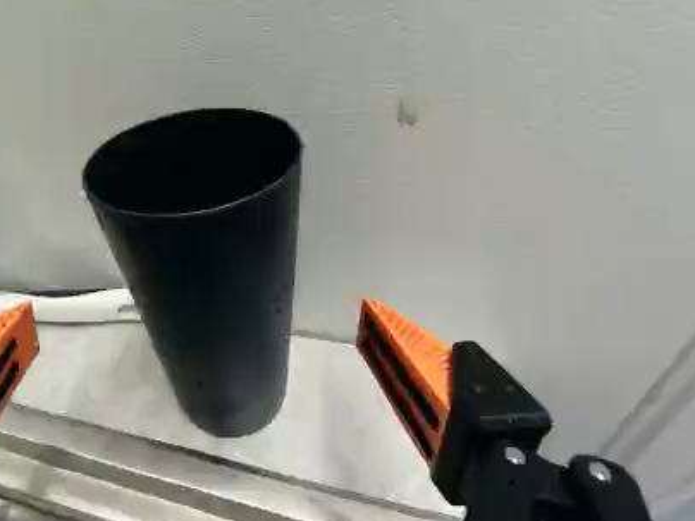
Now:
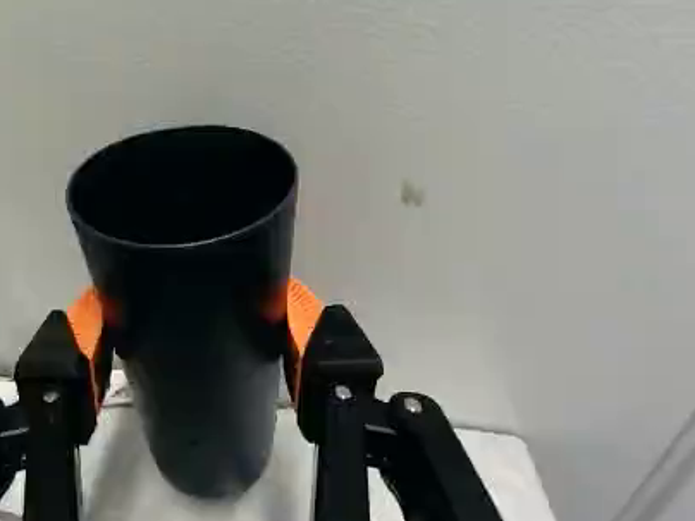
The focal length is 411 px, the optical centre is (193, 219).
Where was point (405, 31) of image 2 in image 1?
out of view
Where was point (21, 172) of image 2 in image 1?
[32, 88]
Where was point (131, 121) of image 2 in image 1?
[136, 34]
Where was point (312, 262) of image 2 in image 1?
[307, 186]
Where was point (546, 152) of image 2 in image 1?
[546, 73]
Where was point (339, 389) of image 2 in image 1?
moved
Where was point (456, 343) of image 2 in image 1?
[444, 273]
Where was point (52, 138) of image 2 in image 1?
[60, 52]
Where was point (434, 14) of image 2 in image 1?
out of view
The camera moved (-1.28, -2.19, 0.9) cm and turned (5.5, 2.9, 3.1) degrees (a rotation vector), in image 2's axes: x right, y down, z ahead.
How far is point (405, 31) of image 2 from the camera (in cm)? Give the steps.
Same point in image 1: out of view, so can't triangulate
Depth by eye ≈ 15.2 cm
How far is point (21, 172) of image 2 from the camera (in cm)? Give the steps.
Same point in image 1: (32, 88)
Lens distortion: small
Corrected for the turn = (32, 88) rotated by (-5.5, -2.9, -3.1) degrees = (6, 137)
Parallax in y = 137 - 172 = -35 px
Pixels from centre = 137 - 219 = -82 px
Depth = (focal length × move down - pixels from centre × move ahead) / parallax = (411 × (-2.19) - (-82) × 0.9) / (-35) = (-900.09 - (-73.8)) / (-35) = -826.29 / (-35) = 23.6 cm
